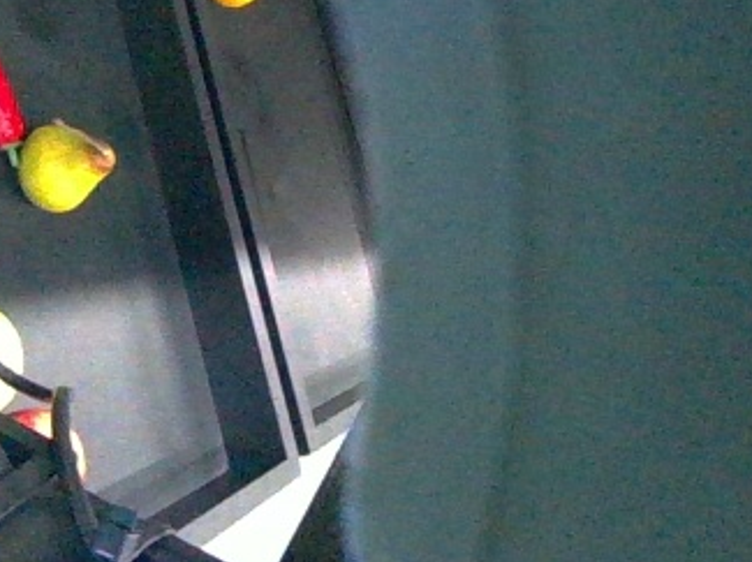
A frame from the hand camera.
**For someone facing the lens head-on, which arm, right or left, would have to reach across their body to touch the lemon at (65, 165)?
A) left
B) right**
A

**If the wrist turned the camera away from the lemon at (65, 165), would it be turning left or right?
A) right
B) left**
A

